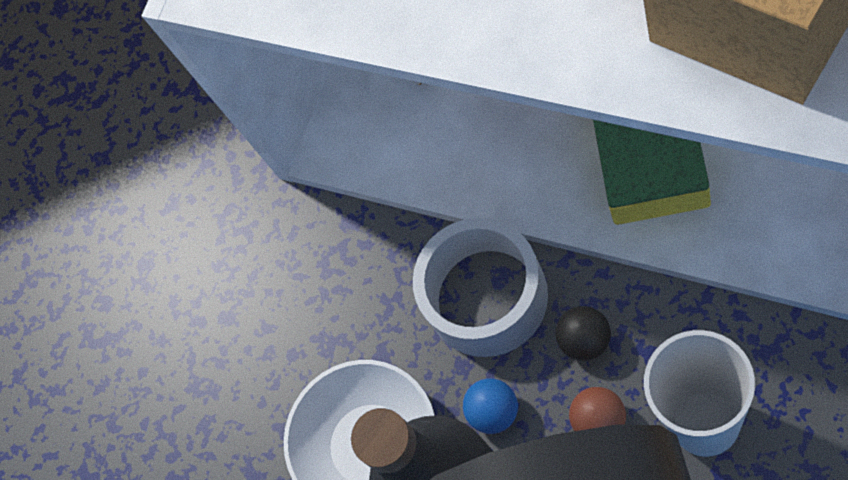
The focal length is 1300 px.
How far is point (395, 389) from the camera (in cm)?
96.2
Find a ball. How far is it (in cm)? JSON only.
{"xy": [490, 406], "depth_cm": 91.6}
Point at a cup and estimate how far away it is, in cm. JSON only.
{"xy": [700, 390], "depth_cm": 91.5}
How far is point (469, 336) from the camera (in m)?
0.929
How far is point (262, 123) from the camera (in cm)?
99.1
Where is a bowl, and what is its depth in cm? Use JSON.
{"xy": [337, 413], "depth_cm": 97.5}
